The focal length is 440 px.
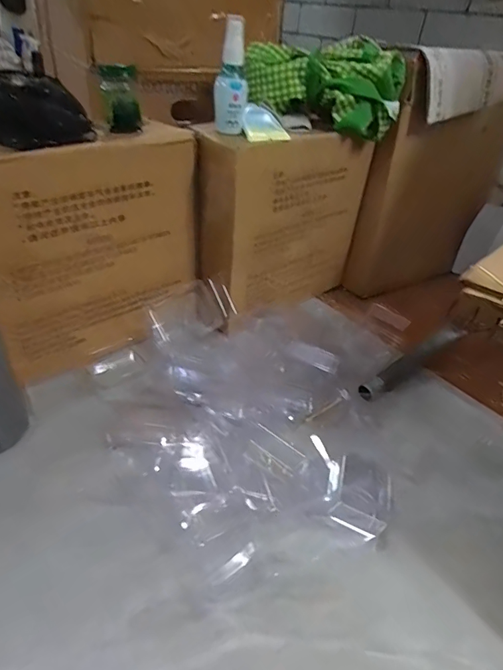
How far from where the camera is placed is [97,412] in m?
0.519

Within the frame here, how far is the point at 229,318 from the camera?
643 millimetres

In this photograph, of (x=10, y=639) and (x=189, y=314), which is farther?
(x=189, y=314)

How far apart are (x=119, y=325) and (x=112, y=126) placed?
0.822ft

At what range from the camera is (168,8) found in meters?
0.873

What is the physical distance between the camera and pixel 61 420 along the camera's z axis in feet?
1.673

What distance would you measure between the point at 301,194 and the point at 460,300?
33.8 centimetres

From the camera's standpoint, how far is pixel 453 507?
45.8 centimetres

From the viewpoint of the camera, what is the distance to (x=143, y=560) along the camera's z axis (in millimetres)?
390

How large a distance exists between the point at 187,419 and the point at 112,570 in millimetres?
179

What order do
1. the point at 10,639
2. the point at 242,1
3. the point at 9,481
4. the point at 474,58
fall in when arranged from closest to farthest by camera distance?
the point at 10,639, the point at 9,481, the point at 474,58, the point at 242,1

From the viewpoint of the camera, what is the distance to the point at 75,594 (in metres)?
0.364

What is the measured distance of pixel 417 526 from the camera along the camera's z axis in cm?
43.8

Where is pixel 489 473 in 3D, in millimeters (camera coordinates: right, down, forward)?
(271, 158, 503)

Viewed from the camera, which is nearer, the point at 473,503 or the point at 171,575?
the point at 171,575

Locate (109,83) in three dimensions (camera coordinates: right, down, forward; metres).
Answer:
(-0.160, -0.283, 0.496)

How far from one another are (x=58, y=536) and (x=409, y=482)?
0.357 m

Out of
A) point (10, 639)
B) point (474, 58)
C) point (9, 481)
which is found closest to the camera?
point (10, 639)

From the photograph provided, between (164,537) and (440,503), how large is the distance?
0.929 ft

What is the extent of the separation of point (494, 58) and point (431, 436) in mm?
592

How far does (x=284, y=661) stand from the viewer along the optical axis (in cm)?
34.0

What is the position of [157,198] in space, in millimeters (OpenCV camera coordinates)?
(-117, -171, 550)
